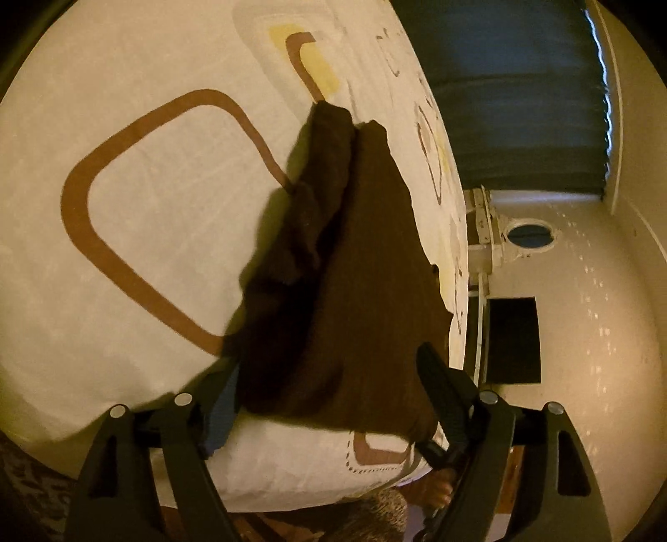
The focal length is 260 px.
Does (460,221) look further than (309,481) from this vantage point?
Yes

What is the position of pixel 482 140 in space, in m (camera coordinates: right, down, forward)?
(1.818, -1.706, 2.428)

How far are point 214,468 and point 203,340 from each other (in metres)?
0.07

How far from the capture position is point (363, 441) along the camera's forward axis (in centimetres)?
20.3

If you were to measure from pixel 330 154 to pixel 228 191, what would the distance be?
7.8cm

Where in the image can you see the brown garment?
(359, 267)

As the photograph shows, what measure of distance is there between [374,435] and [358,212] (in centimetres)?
21.4

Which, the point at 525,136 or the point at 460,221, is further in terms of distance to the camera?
the point at 525,136

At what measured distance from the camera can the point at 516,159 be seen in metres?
2.42

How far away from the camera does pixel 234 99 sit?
3.99 inches

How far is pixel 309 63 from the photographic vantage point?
0.16 m

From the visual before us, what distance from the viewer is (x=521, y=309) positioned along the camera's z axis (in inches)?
75.26

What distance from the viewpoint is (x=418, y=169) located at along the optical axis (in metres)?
0.44

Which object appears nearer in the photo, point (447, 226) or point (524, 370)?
point (447, 226)

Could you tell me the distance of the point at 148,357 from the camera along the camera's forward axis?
0.231ft

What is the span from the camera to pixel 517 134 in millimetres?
2159

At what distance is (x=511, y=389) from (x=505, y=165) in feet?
8.85

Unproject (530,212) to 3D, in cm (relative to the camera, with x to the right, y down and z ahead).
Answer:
(271.5, -92.4, 269.2)
